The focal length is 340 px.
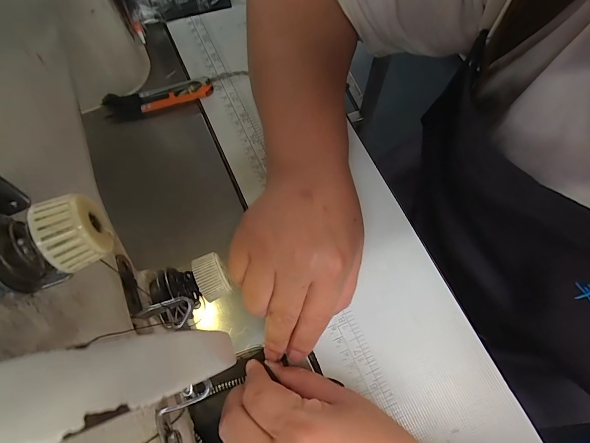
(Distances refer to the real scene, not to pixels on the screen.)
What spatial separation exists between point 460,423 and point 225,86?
1.117 ft

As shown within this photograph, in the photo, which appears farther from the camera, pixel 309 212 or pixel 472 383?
pixel 472 383

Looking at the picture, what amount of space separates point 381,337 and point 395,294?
0.034m

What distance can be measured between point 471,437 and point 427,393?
0.037 meters

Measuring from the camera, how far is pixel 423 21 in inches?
9.91

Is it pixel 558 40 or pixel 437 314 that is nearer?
pixel 558 40

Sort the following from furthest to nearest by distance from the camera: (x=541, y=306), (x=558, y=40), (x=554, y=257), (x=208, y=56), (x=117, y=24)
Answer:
(x=208, y=56) → (x=117, y=24) → (x=541, y=306) → (x=554, y=257) → (x=558, y=40)

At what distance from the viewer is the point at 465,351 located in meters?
0.253

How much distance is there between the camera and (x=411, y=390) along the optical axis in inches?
9.73

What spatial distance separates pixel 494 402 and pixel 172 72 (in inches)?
15.46

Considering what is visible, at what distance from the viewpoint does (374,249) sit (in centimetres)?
27.2

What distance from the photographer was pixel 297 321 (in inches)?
8.69

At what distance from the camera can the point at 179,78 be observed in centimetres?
34.0

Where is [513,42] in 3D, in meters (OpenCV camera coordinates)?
(0.137, -0.113, 0.214)

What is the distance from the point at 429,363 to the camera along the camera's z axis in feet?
0.828

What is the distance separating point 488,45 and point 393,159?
0.862 ft

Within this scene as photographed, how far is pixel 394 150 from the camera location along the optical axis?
0.504 meters

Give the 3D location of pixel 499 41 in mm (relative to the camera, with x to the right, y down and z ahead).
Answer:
(130, -114, 215)

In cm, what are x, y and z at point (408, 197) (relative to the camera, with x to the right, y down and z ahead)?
(14.5, -3.1, 43.4)

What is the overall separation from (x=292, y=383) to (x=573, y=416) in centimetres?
34.6

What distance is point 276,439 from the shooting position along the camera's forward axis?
17.8 cm

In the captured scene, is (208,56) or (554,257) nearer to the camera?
(554,257)

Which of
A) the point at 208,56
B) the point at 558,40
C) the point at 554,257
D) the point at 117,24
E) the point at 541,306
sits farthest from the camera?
the point at 208,56
